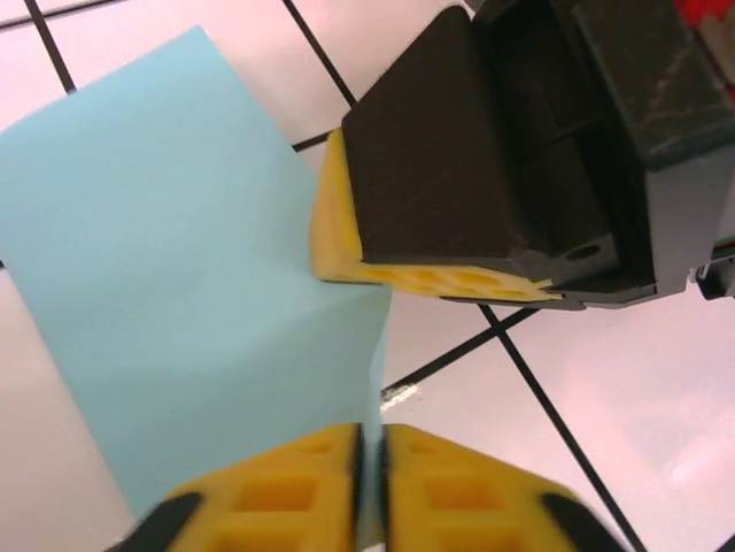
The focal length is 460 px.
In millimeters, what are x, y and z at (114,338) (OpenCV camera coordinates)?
(-82, 20, 147)

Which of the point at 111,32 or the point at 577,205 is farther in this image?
the point at 111,32

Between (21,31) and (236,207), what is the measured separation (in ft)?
0.388

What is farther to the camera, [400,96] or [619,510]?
[619,510]

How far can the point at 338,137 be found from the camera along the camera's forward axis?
106 mm

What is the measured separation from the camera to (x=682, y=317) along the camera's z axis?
179 millimetres

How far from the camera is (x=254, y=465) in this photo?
0.073m

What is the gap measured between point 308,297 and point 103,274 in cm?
7.0

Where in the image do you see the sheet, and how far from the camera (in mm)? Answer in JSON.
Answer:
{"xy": [172, 265], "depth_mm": 158}

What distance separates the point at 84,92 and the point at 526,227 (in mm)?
183

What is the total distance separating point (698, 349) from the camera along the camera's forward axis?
175 millimetres

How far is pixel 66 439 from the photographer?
0.450ft

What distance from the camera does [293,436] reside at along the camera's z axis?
0.146 m

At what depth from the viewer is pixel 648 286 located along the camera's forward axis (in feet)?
0.296

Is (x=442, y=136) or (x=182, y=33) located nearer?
(x=442, y=136)

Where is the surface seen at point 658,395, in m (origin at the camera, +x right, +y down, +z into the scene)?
(0.109, 0.043, 0.167)

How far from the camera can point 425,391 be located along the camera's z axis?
156mm

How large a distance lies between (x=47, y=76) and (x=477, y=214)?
0.189m
